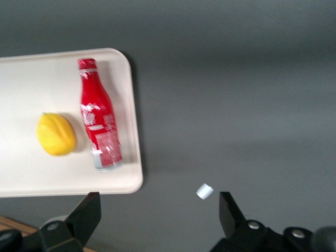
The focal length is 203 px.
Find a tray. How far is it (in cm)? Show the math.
Position in the image: (31, 173)
Endpoints: (67, 52), (71, 195)
Apparent size = √((71 − 67)² + (195 − 52)²) = 143 px
Physical size ≈ 27.7 cm
Depth = focal length × physical size ÷ apparent size = 203 × 27.7 ÷ 143 = 39.3 cm
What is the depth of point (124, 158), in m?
0.388
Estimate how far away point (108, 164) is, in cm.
34.2
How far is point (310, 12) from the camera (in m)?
0.321
